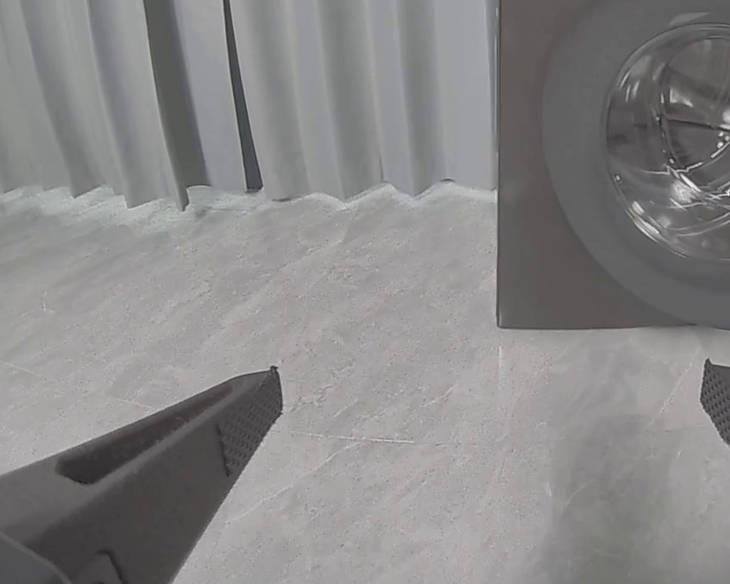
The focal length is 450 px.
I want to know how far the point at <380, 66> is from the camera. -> About 112.8 cm.
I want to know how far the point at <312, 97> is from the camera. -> About 119.6 cm.
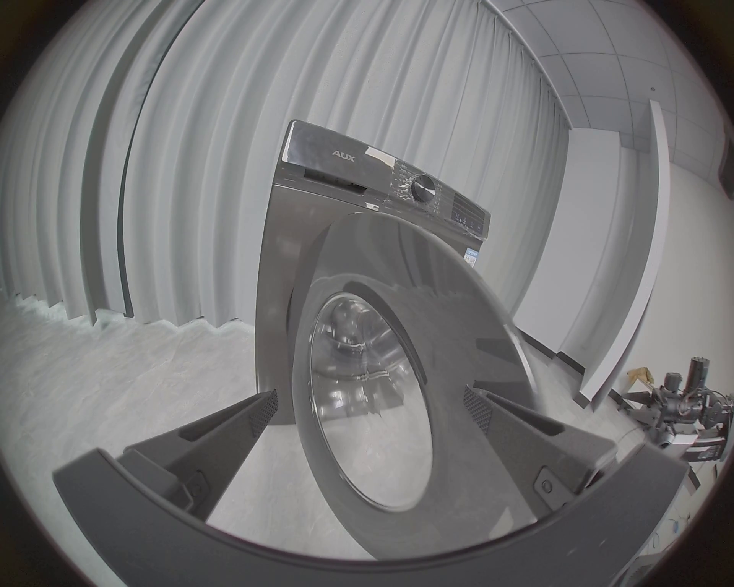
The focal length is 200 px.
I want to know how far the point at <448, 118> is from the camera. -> About 86.1 cm.
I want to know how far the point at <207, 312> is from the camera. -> About 86.6 cm.
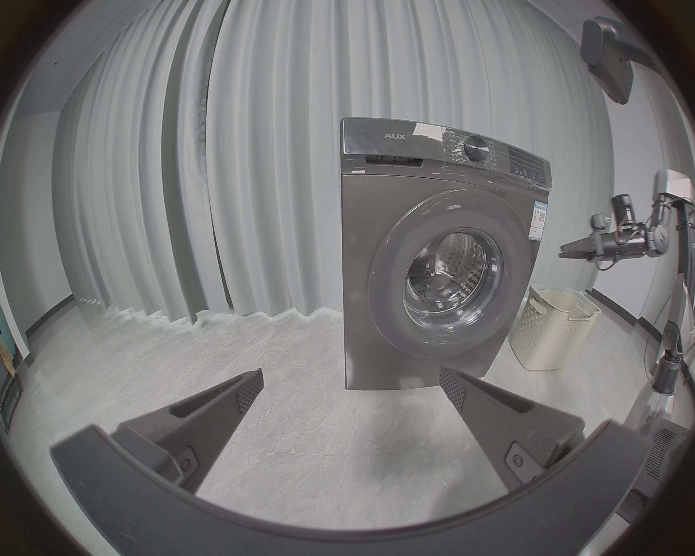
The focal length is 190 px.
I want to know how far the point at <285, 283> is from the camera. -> About 114.0 cm.
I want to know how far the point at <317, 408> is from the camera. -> About 60.1 cm.
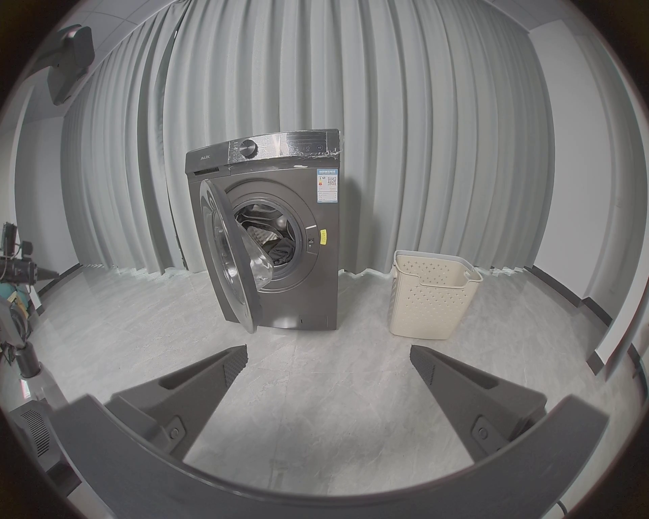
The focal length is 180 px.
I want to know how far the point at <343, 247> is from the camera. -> About 126.9 cm.
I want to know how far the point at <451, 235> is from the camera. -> About 118.0 cm.
